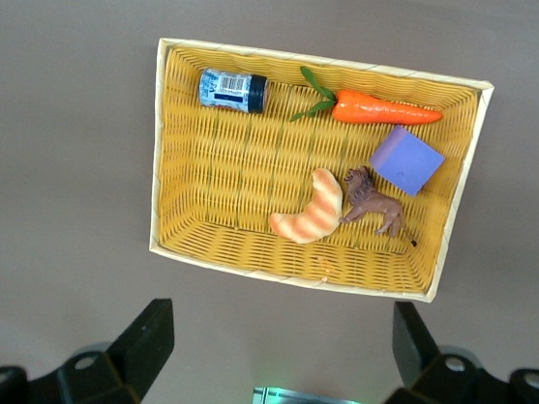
**Question:** Is the yellow basket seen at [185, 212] inside 780 mm of the manipulator's finger tips? Format: JSON
**Answer:** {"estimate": true}

